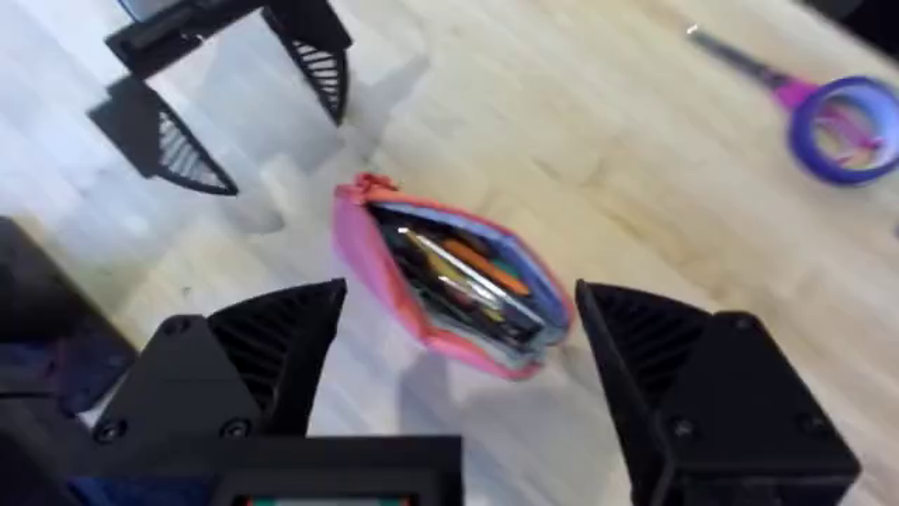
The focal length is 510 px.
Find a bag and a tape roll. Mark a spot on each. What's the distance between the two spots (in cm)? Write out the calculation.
Bag: at (472, 294), depth ≈ 42.9 cm
Tape roll: at (865, 92), depth ≈ 47.0 cm
Gap across the image ≈ 40.5 cm
Depth gap = 47.0 - 42.9 = 4.1 cm
Straight-line distance = √(gap across the image² + depth gap²) = √(40.5² + 4.1²) = 40.7 cm
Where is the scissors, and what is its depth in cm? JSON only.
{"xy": [844, 111], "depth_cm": 48.9}
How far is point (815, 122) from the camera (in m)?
0.487
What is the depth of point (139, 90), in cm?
32.9
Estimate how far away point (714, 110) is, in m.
0.502
